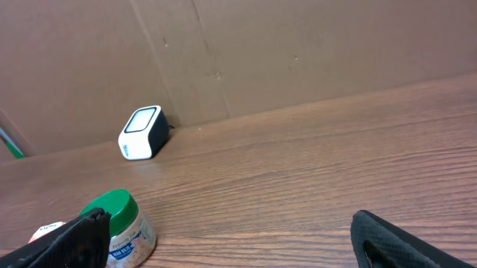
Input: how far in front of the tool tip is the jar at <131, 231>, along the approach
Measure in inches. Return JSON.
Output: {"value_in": 5.6}
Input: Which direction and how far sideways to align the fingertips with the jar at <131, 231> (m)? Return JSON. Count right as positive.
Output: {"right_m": -0.127}
